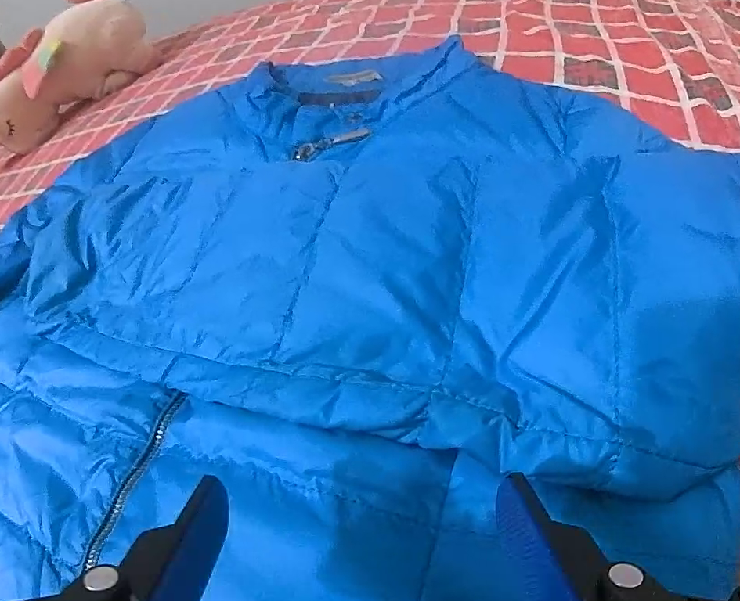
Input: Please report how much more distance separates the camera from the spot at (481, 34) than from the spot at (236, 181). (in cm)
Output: Roughly 10.4cm
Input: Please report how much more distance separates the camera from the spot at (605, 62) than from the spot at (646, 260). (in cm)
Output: Roughly 14.2cm
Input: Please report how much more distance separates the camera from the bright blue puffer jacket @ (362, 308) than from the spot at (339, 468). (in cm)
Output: Roughly 3.9cm
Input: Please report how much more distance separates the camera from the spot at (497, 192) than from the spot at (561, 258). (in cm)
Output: Roughly 3.4cm
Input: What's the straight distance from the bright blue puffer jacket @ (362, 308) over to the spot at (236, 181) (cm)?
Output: Roughly 12.9cm
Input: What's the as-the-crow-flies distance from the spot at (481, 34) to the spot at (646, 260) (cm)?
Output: Roughly 30.0cm
